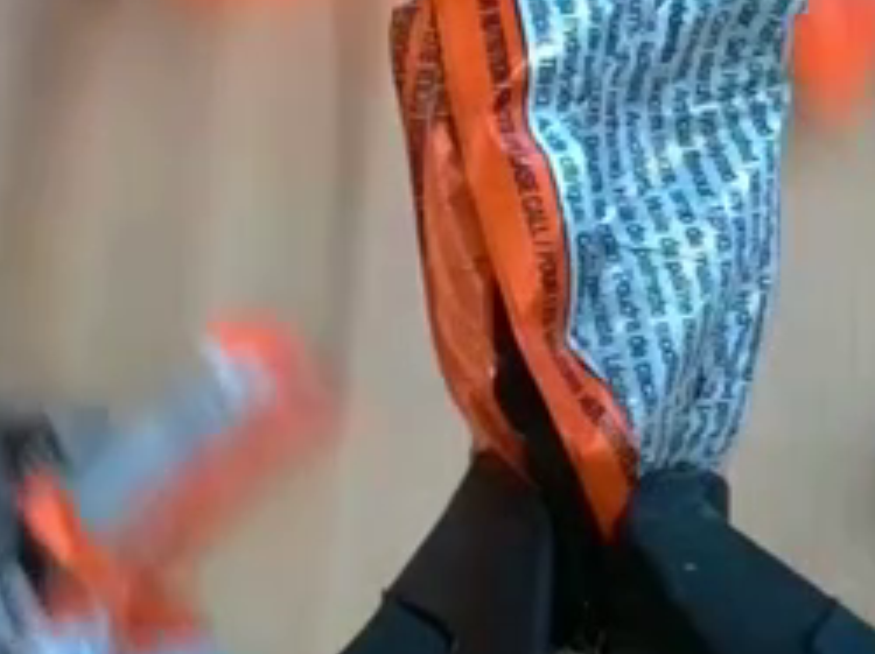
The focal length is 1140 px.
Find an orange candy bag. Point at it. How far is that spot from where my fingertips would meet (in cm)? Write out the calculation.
Where the fingertips would meet: at (607, 525), depth: about 10.9 cm
Orange candy bag: at (596, 40), depth: about 9.8 cm
Ahead = object depth - fingertip depth = 9.8 - 10.9 = -1.1 cm
Right of the fingertips: about -0.2 cm
Down from the fingertips: about -4.3 cm
Total distance = sqrt(ahead^2 + right^2 + down^2) = sqrt((-1.1)^2 + (-0.2)^2 + (-4.3)^2) = 4.4 cm
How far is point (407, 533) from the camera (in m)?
0.282
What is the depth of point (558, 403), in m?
0.095
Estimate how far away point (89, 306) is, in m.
0.327
